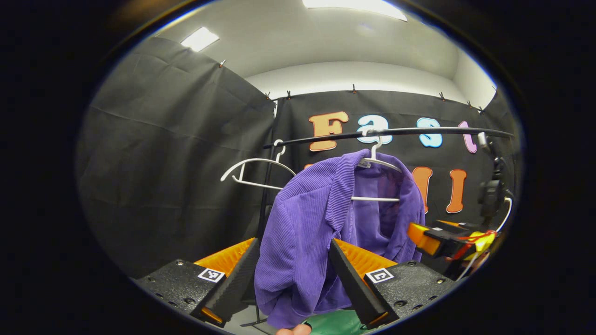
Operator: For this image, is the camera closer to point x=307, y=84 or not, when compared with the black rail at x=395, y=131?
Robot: No.
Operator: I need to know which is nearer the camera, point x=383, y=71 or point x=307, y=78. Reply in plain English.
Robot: Point x=383, y=71 is the nearer one.
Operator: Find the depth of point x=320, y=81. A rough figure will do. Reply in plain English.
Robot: I'd estimate 1542 mm.
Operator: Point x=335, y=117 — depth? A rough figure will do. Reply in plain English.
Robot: The depth is 964 mm.
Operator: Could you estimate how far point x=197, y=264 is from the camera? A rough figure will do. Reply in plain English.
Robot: About 73 mm from the camera.
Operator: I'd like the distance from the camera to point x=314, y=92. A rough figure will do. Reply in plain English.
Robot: It's 1096 mm away.
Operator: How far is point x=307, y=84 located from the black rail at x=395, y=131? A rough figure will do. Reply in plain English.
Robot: Best guess: 1734 mm.
